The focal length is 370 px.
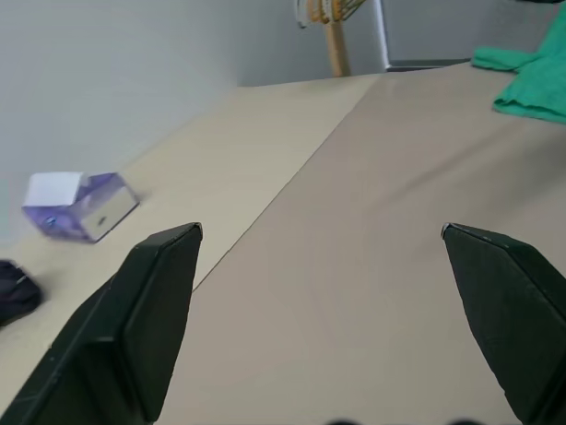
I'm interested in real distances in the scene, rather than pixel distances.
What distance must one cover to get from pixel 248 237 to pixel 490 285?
318 millimetres

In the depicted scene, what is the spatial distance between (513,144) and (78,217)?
20.74 inches

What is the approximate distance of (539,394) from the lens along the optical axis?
0.210 ft

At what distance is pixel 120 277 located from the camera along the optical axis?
0.228 feet

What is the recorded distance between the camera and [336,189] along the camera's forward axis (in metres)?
0.410

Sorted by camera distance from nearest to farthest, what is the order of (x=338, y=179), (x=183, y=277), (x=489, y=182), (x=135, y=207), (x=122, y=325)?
(x=122, y=325) → (x=183, y=277) → (x=489, y=182) → (x=338, y=179) → (x=135, y=207)

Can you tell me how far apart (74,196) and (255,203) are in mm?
238

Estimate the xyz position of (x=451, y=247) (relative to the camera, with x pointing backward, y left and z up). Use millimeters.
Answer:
(-100, -47, -10)

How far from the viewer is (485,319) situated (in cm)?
8.2

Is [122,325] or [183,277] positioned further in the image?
[183,277]

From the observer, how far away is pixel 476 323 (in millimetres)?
85

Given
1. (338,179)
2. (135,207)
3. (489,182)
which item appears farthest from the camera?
(135,207)

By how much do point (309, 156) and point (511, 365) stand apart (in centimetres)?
44.2

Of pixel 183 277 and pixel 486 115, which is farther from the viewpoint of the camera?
pixel 486 115

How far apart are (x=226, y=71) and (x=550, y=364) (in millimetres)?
874

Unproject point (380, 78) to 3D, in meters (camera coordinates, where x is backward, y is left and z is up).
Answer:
(-0.670, -0.181, 0.250)

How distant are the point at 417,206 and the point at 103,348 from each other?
32.3cm

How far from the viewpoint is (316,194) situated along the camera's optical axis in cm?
41.6

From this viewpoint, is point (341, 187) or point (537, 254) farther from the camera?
point (341, 187)

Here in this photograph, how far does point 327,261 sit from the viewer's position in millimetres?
314

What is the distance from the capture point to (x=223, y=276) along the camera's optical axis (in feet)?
1.137

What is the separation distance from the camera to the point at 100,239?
48.7 cm

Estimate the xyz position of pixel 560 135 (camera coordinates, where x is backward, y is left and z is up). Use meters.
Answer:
(-0.369, -0.290, 0.081)
